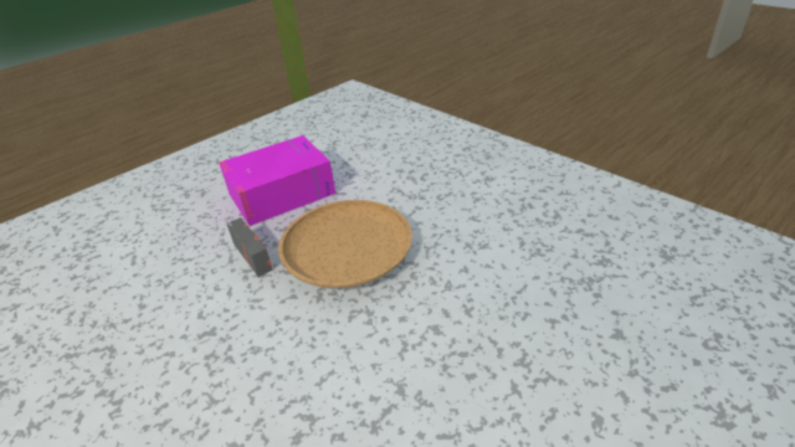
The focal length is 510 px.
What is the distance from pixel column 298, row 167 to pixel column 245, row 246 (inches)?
5.0
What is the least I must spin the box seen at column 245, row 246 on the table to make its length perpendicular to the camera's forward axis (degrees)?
54
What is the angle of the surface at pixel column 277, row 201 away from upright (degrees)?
0
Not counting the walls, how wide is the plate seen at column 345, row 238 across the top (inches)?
5.2
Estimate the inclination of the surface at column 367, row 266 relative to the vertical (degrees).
90
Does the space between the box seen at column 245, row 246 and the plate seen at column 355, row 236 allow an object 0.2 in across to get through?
yes
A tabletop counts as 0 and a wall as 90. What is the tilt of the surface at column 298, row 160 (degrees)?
0
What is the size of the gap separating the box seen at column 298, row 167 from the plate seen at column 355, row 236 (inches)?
1.4
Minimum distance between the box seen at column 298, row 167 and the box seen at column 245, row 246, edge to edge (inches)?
0.9
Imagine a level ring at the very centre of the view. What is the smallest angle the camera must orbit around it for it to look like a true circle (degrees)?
53
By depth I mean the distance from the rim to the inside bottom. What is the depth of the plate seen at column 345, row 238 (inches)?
0.5
